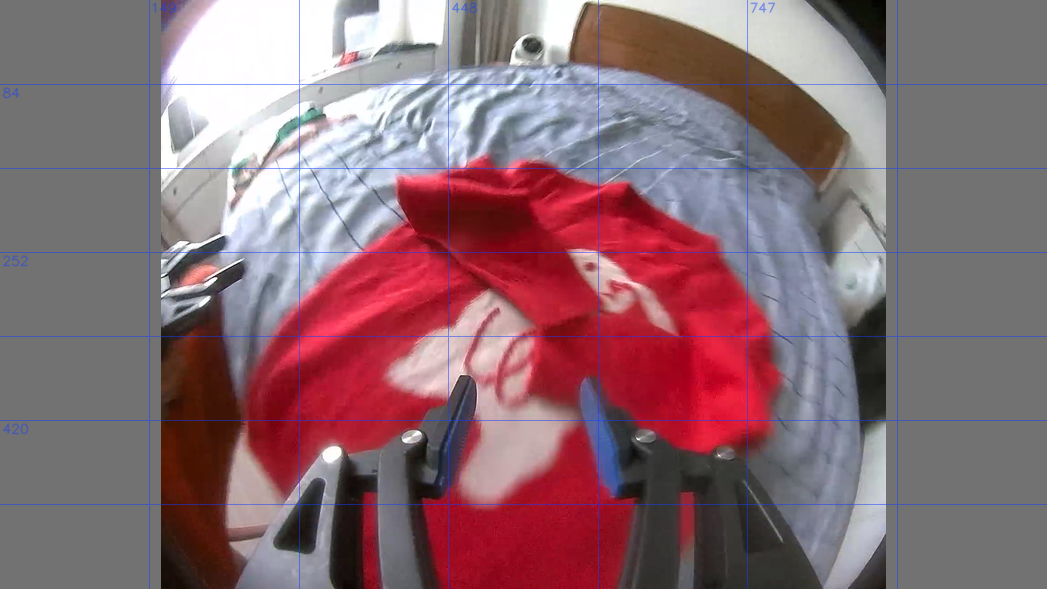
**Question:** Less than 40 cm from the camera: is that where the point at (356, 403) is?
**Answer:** yes

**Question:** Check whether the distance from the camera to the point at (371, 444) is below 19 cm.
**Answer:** yes

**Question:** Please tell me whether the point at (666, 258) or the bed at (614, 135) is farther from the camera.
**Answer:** the bed at (614, 135)

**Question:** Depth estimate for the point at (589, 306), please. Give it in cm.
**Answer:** around 21.1 cm

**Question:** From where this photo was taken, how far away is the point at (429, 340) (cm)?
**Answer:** around 18.3 cm

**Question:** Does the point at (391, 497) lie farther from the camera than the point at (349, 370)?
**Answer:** no

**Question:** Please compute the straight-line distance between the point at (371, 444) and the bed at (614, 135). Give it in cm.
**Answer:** around 62.4 cm

